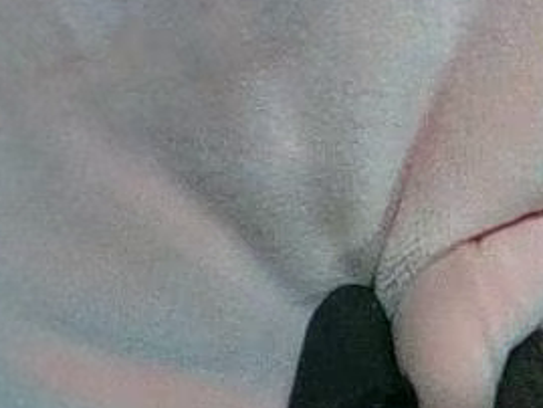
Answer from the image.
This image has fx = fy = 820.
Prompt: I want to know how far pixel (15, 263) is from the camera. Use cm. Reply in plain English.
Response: Along the camera's viewing axis, pixel (15, 263) is 10.3 centimeters out.

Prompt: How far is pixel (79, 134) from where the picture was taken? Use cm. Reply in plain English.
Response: From the viewpoint of this photo, pixel (79, 134) is 9.8 centimeters away.

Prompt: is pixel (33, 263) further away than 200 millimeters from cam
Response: No

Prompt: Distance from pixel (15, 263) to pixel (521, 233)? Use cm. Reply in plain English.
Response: Pixel (15, 263) lies at a distance from pixel (521, 233) of about 6.0 centimeters.

